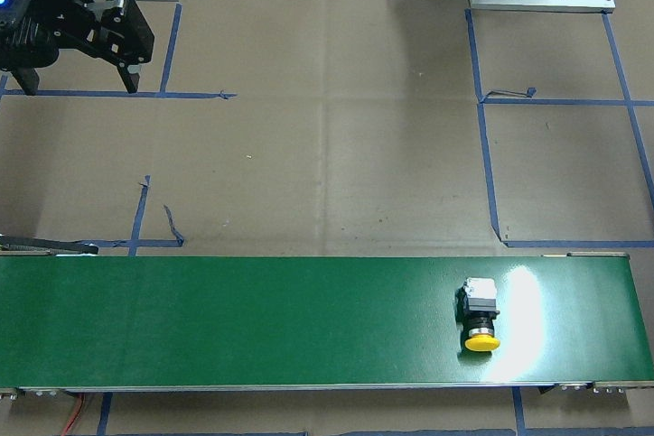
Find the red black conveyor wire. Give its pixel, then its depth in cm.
(79, 395), 72.6 cm
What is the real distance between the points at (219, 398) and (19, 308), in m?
0.252
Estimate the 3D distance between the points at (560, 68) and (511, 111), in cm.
12.5
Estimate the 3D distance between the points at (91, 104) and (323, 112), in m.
0.349
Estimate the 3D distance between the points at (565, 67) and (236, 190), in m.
0.561
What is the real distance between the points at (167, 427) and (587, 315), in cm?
51.2
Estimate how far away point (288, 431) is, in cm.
73.6
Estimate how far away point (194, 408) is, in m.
0.744
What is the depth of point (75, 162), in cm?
89.9
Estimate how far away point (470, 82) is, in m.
1.000
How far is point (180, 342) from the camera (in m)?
0.717
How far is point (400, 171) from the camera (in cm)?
91.3
